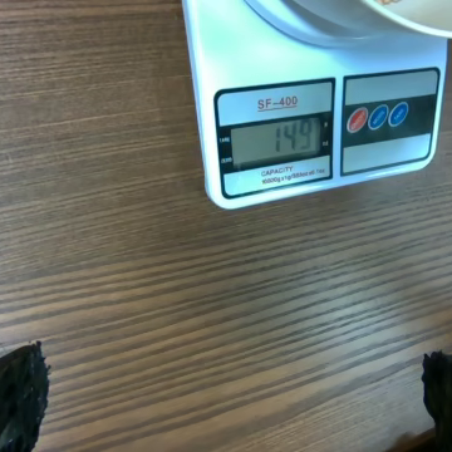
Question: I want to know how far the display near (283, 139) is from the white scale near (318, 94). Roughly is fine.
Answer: 1 inch

